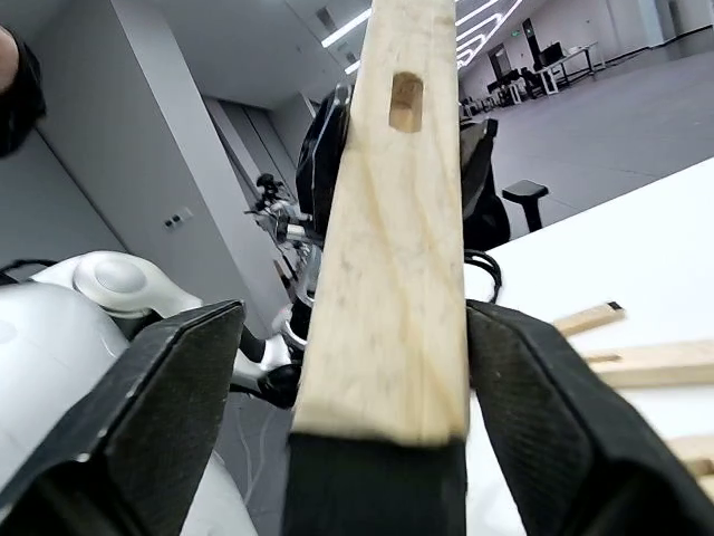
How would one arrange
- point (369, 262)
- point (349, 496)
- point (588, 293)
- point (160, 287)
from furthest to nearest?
1. point (588, 293)
2. point (160, 287)
3. point (369, 262)
4. point (349, 496)

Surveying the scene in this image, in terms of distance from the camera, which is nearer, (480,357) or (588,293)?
(480,357)

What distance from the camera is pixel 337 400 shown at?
0.266 ft

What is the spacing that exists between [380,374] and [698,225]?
57.9 centimetres

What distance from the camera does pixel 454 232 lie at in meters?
0.100

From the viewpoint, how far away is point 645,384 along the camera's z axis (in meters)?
0.286

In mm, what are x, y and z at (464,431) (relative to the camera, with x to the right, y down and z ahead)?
(26, 33, 78)

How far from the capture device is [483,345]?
0.274 feet

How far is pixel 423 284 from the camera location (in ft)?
0.304

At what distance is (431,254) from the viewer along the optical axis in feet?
0.318

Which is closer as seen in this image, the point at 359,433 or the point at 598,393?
the point at 598,393

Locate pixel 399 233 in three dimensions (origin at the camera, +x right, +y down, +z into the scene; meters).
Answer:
(0.014, -0.016, 0.100)

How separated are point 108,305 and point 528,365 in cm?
33.9

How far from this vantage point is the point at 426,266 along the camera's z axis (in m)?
0.095

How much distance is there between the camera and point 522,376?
2.60 inches

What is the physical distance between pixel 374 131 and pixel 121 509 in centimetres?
11.3

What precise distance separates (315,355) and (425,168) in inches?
2.74

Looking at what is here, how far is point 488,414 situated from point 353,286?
0.047 metres

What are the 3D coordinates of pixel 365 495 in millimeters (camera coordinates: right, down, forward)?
(3, 44, 72)

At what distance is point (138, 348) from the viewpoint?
6.9cm

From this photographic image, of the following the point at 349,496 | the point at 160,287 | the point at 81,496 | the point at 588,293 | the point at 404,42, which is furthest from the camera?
the point at 588,293

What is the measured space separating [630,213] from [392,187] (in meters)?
0.622

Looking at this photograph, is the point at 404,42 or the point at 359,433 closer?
the point at 359,433
